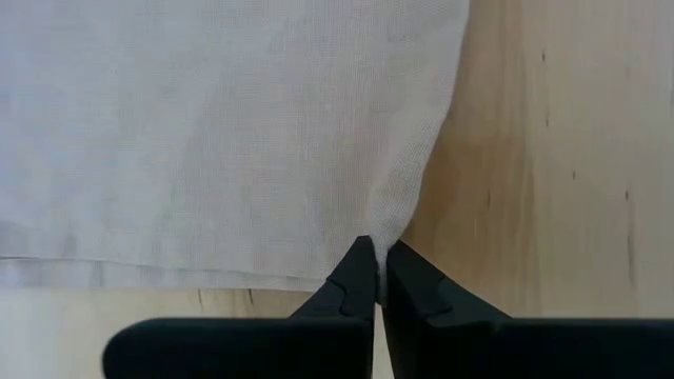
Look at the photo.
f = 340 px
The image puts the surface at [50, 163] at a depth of 0.139 m.
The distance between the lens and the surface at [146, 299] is 0.138 m.
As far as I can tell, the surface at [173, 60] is 0.124 m from the camera.
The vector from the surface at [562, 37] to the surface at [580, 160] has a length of 0.036 m.
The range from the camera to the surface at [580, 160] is 0.100 m.
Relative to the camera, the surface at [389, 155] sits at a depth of 0.111 m.
